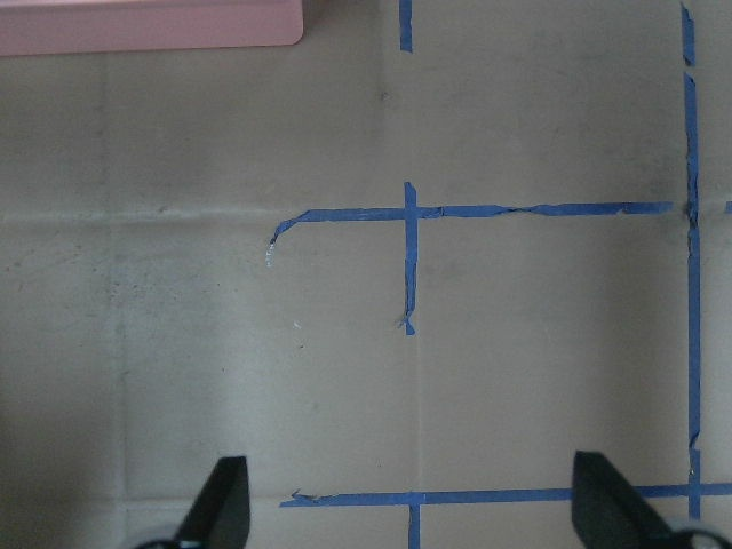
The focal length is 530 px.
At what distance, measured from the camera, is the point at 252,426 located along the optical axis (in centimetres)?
44.8

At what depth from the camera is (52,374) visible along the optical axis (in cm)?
44.6

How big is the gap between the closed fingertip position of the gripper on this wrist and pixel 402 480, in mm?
313

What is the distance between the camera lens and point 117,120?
1.451ft

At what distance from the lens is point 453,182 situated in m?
0.446

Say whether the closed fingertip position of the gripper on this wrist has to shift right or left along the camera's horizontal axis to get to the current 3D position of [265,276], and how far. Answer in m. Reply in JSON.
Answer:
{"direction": "left", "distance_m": 0.098}

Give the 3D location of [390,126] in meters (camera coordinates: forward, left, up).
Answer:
(0.444, -0.019, 0.124)

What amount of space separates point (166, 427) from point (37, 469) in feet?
0.382

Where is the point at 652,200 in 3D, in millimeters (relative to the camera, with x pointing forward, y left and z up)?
(447, -239, 62)

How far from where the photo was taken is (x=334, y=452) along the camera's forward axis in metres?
0.449

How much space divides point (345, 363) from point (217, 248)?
0.472 feet

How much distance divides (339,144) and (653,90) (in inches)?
10.55

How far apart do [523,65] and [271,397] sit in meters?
0.349

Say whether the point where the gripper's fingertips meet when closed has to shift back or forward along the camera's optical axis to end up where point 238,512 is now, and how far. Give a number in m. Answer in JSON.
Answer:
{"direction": "back", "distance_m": 0.025}

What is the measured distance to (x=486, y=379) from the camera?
0.449 meters

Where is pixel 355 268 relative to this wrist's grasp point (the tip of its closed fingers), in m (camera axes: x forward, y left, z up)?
(0.286, 0.023, 0.063)

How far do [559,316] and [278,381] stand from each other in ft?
0.798

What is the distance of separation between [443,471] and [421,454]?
0.024 metres

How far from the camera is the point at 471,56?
17.47 inches

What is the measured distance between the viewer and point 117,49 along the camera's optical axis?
1.415 feet

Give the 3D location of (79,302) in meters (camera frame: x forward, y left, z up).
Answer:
(0.445, 0.242, -0.023)

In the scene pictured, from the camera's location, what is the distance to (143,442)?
44.8 centimetres
